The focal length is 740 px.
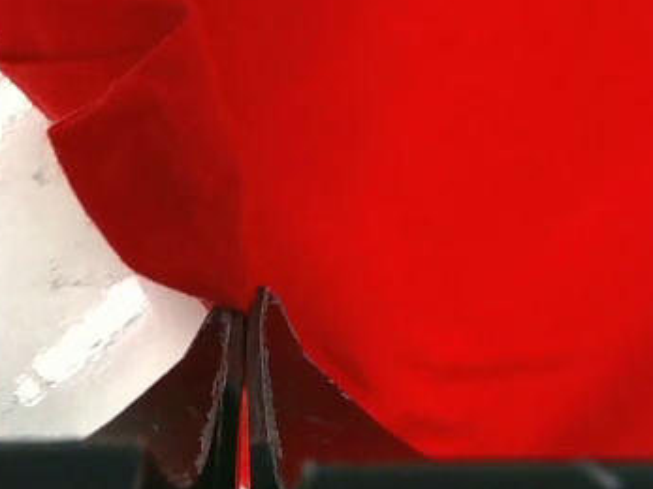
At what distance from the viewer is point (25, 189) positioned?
0.677ft

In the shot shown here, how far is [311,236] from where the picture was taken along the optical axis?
0.901 feet

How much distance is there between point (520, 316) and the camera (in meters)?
0.37

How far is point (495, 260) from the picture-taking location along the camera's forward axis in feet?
1.12

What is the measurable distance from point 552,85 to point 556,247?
0.292 ft

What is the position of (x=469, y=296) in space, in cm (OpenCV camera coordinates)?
(6.4, 2.3, 34.4)

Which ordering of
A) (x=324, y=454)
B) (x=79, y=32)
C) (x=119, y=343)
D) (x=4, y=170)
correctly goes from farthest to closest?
(x=119, y=343)
(x=4, y=170)
(x=79, y=32)
(x=324, y=454)

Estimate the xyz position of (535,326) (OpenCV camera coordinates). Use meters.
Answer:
(0.104, 0.041, 0.384)

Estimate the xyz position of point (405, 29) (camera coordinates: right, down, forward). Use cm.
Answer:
(2.6, -7.2, 24.8)

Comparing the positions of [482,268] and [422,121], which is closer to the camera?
[422,121]

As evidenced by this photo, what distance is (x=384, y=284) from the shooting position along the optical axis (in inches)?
12.23

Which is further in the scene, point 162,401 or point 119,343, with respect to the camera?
point 119,343

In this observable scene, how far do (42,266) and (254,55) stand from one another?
9.3cm

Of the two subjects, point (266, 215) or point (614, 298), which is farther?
point (614, 298)

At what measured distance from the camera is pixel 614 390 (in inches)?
18.12

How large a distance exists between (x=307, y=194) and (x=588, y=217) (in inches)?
6.31

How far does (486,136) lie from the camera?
11.62 inches

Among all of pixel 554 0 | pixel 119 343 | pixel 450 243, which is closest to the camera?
pixel 119 343

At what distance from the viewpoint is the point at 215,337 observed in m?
0.11

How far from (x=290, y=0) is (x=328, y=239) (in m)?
0.09

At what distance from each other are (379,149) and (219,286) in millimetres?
127

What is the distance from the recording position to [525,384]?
40.6 cm

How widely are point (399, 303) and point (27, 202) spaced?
0.17 metres
